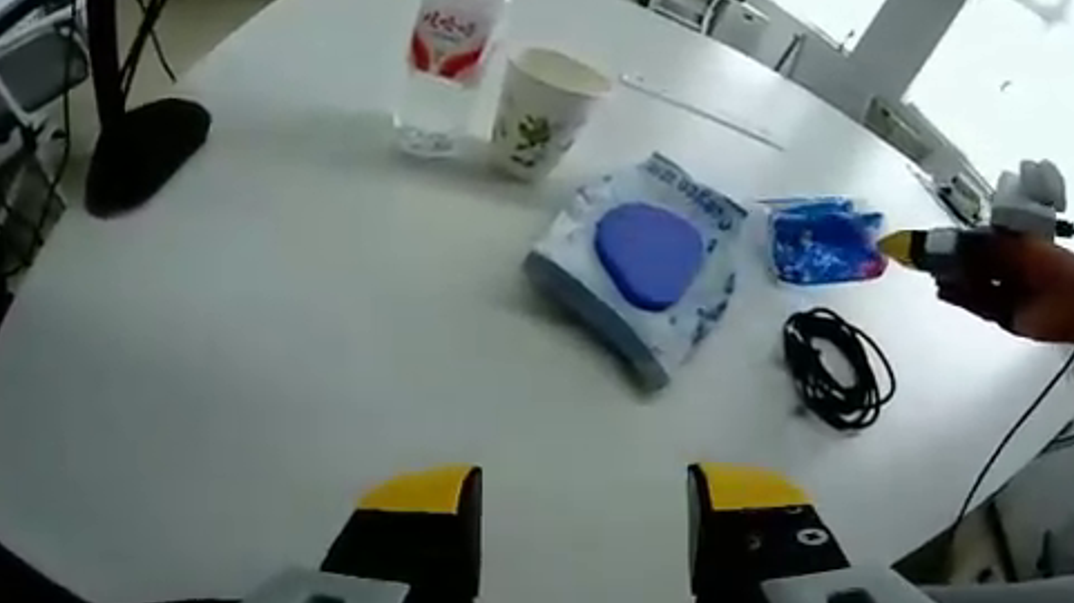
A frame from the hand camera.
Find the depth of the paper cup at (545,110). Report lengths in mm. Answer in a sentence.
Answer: From the viewpoint of this photo, the paper cup at (545,110) is 287 mm away.
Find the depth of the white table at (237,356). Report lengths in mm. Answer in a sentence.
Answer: From the viewpoint of this photo, the white table at (237,356) is 162 mm away.
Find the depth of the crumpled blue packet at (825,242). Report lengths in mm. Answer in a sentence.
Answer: From the viewpoint of this photo, the crumpled blue packet at (825,242) is 392 mm away.
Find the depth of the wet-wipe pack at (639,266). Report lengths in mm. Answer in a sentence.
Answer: From the viewpoint of this photo, the wet-wipe pack at (639,266) is 297 mm away.
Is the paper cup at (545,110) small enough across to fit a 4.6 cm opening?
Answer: no
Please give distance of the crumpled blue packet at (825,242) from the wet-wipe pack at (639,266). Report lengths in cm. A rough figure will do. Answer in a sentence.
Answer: The wet-wipe pack at (639,266) lies at a distance from the crumpled blue packet at (825,242) of about 21 cm.
